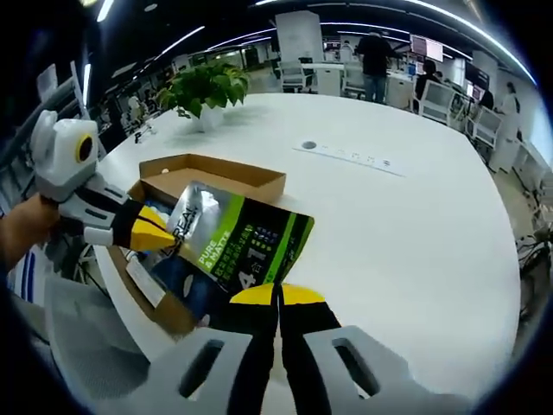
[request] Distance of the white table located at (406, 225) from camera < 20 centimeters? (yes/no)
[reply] No
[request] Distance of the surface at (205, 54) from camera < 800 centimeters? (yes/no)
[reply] Yes
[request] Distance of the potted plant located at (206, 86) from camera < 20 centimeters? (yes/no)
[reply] No
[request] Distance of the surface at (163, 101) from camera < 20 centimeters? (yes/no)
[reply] No
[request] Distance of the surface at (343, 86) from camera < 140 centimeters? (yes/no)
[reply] No
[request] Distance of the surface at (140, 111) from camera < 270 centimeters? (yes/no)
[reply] No
